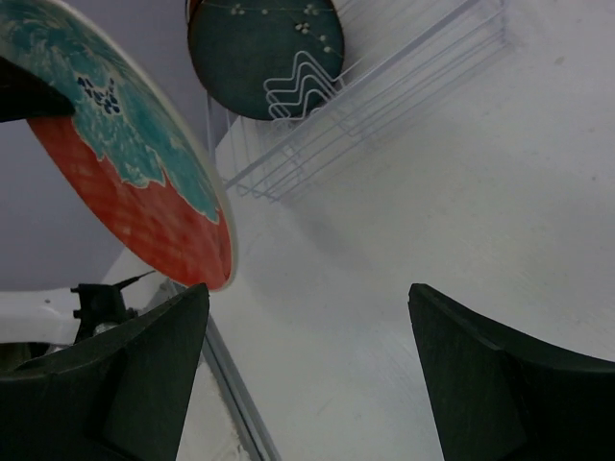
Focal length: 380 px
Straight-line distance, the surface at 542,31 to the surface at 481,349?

461 millimetres

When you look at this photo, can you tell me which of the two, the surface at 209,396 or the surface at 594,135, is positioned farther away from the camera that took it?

The surface at 209,396

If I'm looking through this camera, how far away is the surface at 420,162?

453 millimetres

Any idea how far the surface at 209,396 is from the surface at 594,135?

555 millimetres

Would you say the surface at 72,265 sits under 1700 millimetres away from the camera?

Yes

